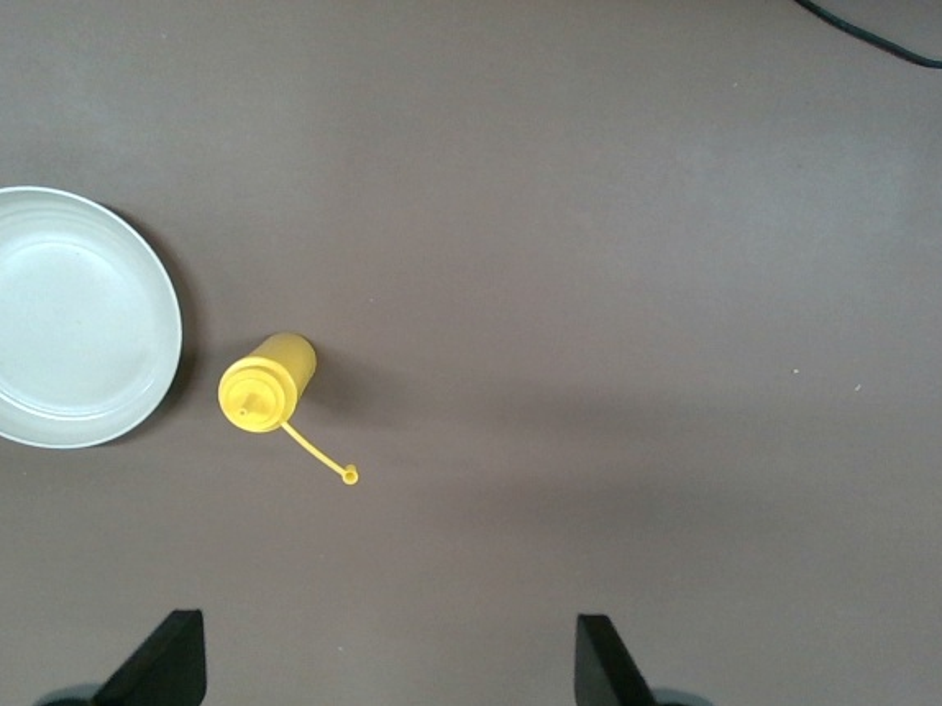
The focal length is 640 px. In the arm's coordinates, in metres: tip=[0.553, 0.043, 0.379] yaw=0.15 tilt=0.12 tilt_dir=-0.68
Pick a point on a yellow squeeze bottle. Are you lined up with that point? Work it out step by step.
Yellow squeeze bottle: pixel (260, 389)
Where the gripper would land: (383, 377)
Offset right in the picture ≈ -0.074 m
Offset up in the picture ≈ 0.020 m
Picture right, in the arm's axes = (cos(yaw), sin(yaw)) = (cos(0.15), sin(0.15)) = (0.989, 0.149)
Picture up, in the arm's axes = (-sin(yaw), cos(yaw)) = (-0.149, 0.989)
Move = offset right · picture right + offset up · picture up = -0.074 · (0.989, 0.149) + 0.020 · (-0.149, 0.989) = (-0.076, 0.009) m
Goal = tip + move = (0.553, 0.043) + (-0.076, 0.009) = (0.477, 0.052) m
Distance to move = √((-0.076)² + 0.009²) = 0.077 m
Lined up (within 0.02 m)? 0.077 ≥ 0.02, so no
